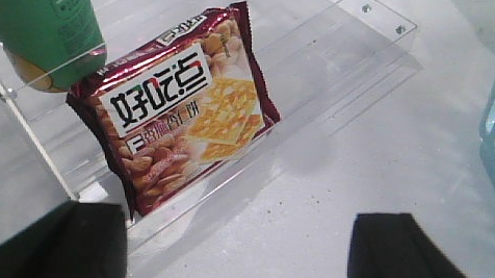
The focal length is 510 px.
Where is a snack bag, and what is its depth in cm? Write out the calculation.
Location: (177, 108)
Endpoints: (105, 151), (257, 64)
Size in pixels = sqrt((257 - 105)^2 + (151 - 64)^2) = 175 px
Real size: about 13.3 cm
Distance from the camera = focal length * real size / size in pixels = 510 * 13.3 / 175 = 38.8 cm
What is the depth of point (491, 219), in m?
0.398
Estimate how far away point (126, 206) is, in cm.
41.6
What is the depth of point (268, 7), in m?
0.566
